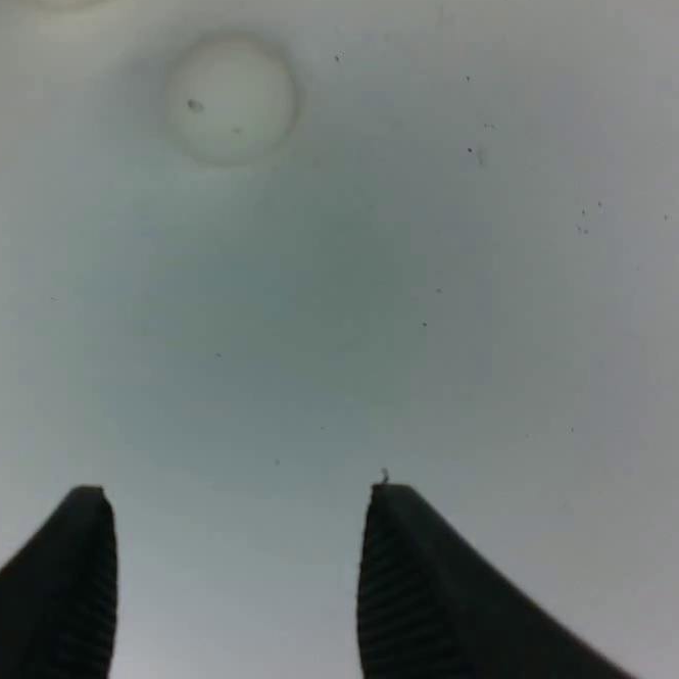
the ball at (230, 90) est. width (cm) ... 3.9
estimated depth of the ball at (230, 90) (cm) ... 26.1
